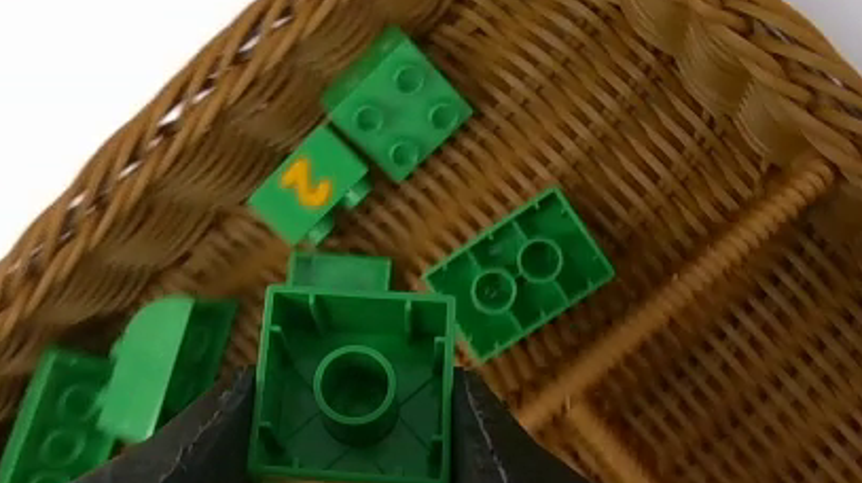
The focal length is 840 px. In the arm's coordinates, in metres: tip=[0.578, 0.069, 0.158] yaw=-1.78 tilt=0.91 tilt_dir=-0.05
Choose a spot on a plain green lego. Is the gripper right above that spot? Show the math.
Plain green lego: pixel (539, 259)
Going straight down, the gripper lands at: (353, 388)
Error right in the picture: about 0.031 m
Error up in the picture: about 0.028 m
Picture right, in the arm's axes = (cos(yaw), sin(yaw)) = (cos(-1.78), sin(-1.78)) = (-0.208, -0.978)
Picture up, in the arm's axes = (-sin(yaw), cos(yaw)) = (0.978, -0.208)
Move = error right * picture right + error up * picture up = 0.031 * (-0.208, -0.978) + 0.028 * (0.978, -0.208) = (0.021, -0.036) m
New position = tip + move = (0.578, 0.069) + (0.021, -0.036) = (0.599, 0.033) m
Distance to move = sqrt(0.021^2 + (-0.036)^2) = 0.042 m
Lined up (within 0.02 m)? 0.042 >= 0.02, so no
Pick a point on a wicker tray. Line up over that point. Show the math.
Wicker tray: pixel (812, 348)
Going straight down, the gripper lands at: (353, 388)
Error right in the picture: about 0.112 m
Error up in the picture: about 0.002 m
Picture right, in the arm's axes = (cos(yaw), sin(yaw)) = (cos(-1.78), sin(-1.78)) = (-0.208, -0.978)
Picture up, in the arm's axes = (-sin(yaw), cos(yaw)) = (0.978, -0.208)
Move = error right * picture right + error up * picture up = 0.112 * (-0.208, -0.978) + 0.002 * (0.978, -0.208) = (-0.021, -0.110) m
New position = tip + move = (0.578, 0.069) + (-0.021, -0.110) = (0.557, -0.041) m
Distance to move = sqrt((-0.021)^2 + (-0.110)^2) = 0.112 m
Lined up to begin with (within 0.02 m)? 0.112 >= 0.02, so no
